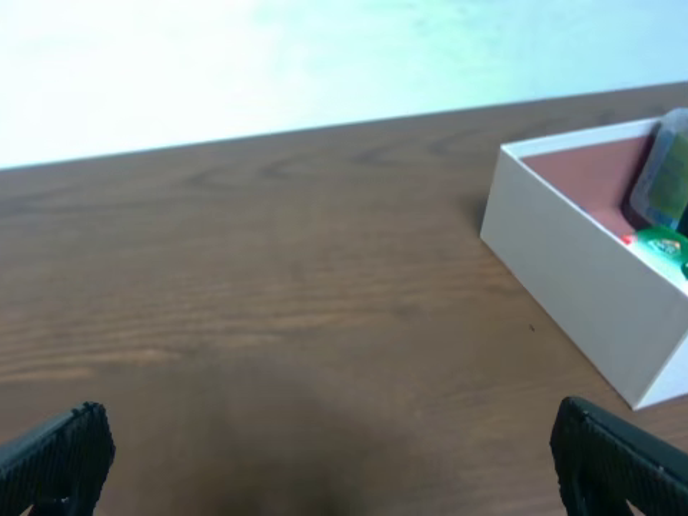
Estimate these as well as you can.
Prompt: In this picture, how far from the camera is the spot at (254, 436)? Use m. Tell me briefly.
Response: Looks like 0.282 m.

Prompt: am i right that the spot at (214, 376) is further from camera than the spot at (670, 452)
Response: yes

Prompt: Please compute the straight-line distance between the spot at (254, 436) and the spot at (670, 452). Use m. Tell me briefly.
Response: That's roughly 0.248 m.

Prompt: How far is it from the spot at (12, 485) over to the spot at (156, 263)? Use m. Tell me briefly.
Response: Roughly 0.362 m in a straight line.

